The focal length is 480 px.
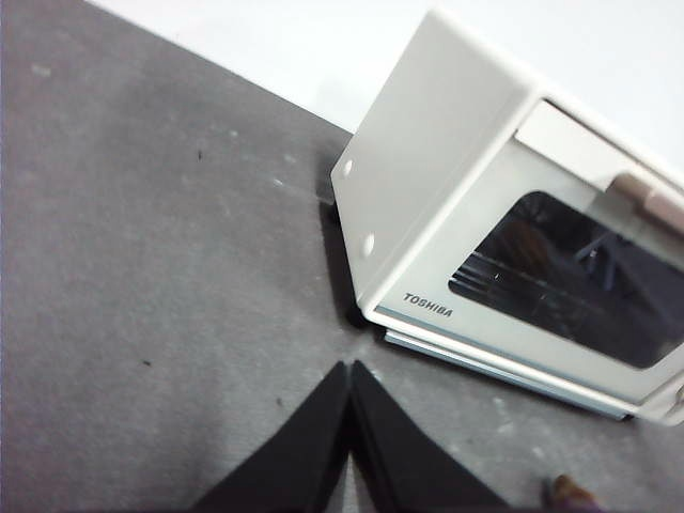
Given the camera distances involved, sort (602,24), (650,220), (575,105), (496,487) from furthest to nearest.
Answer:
(602,24) → (496,487) → (650,220) → (575,105)

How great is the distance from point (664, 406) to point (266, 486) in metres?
0.497

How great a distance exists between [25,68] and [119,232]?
20.7 centimetres

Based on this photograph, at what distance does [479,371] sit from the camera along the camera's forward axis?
38.6 cm

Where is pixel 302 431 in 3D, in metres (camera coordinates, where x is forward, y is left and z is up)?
(0.084, 0.008, -0.030)

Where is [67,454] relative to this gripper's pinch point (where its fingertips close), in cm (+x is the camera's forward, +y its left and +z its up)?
(7.3, 11.5, -5.0)

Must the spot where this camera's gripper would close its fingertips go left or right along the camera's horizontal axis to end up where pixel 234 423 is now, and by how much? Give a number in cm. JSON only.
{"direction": "left", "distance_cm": 6.0}

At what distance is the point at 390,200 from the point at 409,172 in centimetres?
2.4

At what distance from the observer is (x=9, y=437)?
190mm

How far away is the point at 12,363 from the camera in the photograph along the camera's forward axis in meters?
0.212

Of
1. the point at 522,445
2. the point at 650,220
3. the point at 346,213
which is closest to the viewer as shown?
the point at 650,220

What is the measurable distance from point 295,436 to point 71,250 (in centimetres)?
25.0

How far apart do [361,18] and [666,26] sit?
42.4cm

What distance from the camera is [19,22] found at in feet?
1.512

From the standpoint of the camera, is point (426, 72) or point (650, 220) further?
point (426, 72)

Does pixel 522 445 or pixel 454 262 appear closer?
pixel 454 262

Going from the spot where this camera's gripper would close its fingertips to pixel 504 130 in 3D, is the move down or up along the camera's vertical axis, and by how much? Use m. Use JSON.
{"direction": "up", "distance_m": 0.098}

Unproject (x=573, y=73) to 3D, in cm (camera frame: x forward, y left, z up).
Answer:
(70.3, -32.1, 26.5)

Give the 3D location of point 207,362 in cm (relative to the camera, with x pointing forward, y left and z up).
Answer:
(26.9, 7.9, -5.9)

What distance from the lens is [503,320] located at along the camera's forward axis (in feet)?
1.173

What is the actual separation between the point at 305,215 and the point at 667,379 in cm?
35.6

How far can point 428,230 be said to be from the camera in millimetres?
297

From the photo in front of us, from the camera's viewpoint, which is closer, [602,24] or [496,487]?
[496,487]

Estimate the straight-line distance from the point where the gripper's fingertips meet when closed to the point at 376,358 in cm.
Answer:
23.4

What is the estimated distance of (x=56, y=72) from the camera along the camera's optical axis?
1.394 feet

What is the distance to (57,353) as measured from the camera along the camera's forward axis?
0.227 m

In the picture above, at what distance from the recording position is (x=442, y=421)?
1.113 ft
